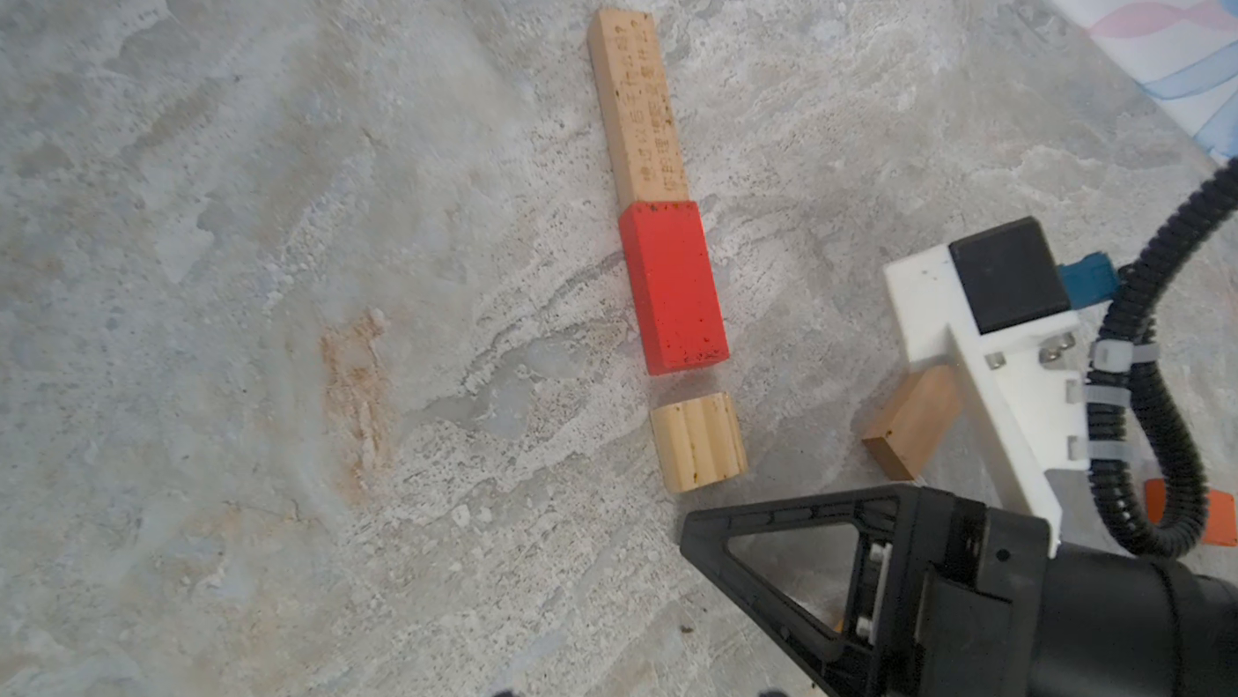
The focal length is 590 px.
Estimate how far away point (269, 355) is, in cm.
17.7
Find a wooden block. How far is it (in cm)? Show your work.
Pixel: (629, 67)
Edges: (617, 10), (655, 201)
Span in pixels = sqrt((655 - 617)**2 + (201 - 10)**2) = 195 px
True span ~ 7.3 cm
Depth = focal length * true span / span in pixels = 590 * 7.3 / 195 = 22.1 cm
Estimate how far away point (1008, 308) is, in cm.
17.4
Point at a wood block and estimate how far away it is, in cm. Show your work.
Pixel: (904, 433)
Edges: (889, 400), (942, 437)
Span in pixels = sqrt((942 - 889)**2 + (437 - 400)**2) = 65 px
True span ~ 2.9 cm
Depth = focal length * true span / span in pixels = 590 * 2.9 / 65 = 26.3 cm
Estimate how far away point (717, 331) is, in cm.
22.3
